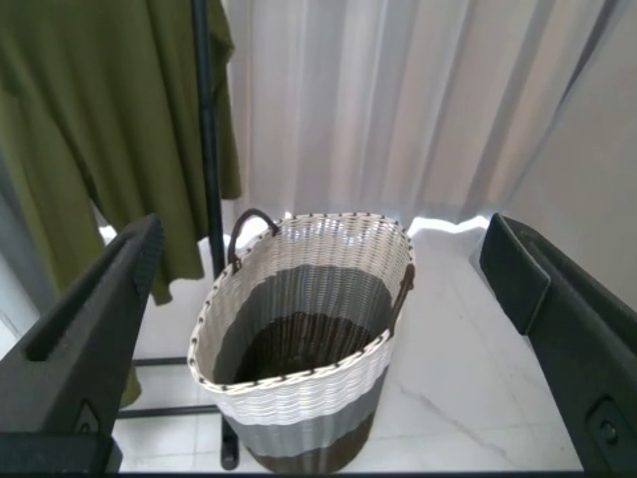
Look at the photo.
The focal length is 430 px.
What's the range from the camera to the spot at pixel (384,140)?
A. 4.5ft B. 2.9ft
A
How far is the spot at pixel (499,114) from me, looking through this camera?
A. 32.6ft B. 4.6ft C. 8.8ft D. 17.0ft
B
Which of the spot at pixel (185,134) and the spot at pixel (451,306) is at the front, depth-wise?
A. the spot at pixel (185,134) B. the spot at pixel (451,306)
A
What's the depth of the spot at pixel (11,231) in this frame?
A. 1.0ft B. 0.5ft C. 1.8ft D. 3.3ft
C
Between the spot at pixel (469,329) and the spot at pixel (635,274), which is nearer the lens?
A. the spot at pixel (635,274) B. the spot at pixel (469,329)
A
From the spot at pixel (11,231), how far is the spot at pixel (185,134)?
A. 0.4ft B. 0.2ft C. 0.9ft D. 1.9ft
C
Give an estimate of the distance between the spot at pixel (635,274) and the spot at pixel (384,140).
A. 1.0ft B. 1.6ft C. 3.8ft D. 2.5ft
D
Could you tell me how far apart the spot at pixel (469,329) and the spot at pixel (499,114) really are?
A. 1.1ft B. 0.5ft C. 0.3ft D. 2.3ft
D
